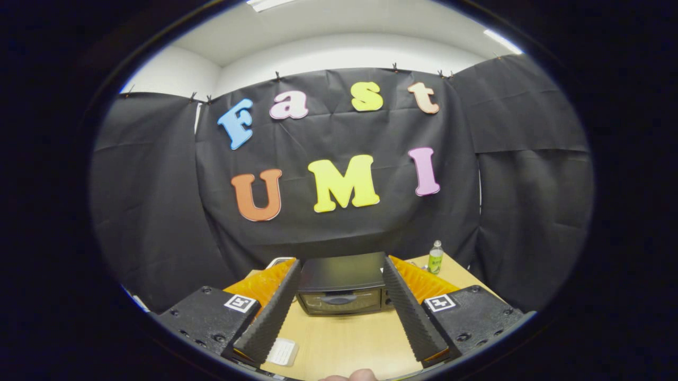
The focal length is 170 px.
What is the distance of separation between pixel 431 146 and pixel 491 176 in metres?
0.468

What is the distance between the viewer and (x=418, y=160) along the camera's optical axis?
2.946ft

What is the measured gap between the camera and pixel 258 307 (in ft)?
0.210

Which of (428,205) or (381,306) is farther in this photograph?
(428,205)

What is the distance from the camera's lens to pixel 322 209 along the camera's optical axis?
2.881 ft

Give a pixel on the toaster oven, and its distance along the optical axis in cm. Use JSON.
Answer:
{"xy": [341, 288], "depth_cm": 43.3}

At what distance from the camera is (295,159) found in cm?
88.0

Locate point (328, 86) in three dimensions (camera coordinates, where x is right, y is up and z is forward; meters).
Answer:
(-0.095, 0.817, 0.893)

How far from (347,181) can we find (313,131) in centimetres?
37.0

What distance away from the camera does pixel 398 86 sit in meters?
0.943

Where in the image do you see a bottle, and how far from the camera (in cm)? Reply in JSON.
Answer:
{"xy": [435, 257], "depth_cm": 58.3}

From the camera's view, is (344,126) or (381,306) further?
(344,126)

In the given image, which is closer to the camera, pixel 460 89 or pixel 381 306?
pixel 381 306

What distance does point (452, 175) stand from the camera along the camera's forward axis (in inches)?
36.22

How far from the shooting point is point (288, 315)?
1.552 feet

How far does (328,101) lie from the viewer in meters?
0.896

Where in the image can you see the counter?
(349, 338)

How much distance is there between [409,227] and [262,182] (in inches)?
33.26

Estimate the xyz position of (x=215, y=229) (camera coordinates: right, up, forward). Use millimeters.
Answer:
(-767, -223, 821)

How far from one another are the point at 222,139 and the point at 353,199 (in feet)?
3.031
